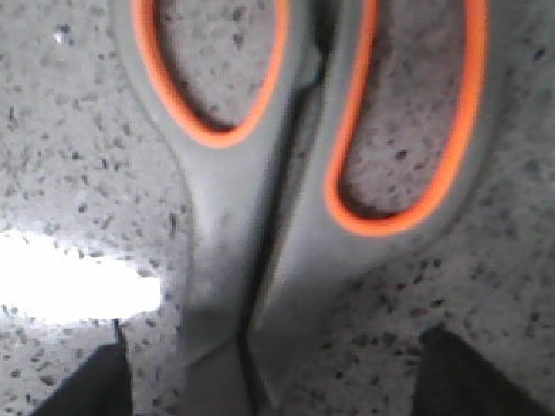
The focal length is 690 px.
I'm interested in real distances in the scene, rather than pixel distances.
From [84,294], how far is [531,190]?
0.094 m

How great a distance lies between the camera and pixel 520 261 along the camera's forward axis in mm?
143

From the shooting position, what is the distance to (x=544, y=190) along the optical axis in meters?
0.143

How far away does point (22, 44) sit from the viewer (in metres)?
0.144

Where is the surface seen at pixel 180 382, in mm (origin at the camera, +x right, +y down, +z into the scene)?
(-20, 36, 144)

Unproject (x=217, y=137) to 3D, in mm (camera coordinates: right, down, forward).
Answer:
(-11, -13, 130)

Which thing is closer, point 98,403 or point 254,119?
point 98,403

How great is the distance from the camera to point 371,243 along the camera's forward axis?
0.132m

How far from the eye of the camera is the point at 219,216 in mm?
131

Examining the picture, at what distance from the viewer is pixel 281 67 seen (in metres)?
0.129

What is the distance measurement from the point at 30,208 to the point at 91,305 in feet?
0.078

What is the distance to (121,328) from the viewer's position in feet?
0.471

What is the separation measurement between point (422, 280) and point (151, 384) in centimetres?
6.0

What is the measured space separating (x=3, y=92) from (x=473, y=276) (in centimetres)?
10.4

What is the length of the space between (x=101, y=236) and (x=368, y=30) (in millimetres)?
68

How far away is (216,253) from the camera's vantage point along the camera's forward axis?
132 mm

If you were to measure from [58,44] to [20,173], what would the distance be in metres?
0.028

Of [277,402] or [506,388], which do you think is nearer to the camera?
[506,388]

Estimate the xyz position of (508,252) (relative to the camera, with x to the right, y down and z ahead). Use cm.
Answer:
(4.8, 0.9, 14.3)

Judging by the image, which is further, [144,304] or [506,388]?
[144,304]

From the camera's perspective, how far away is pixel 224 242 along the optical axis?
5.20 inches
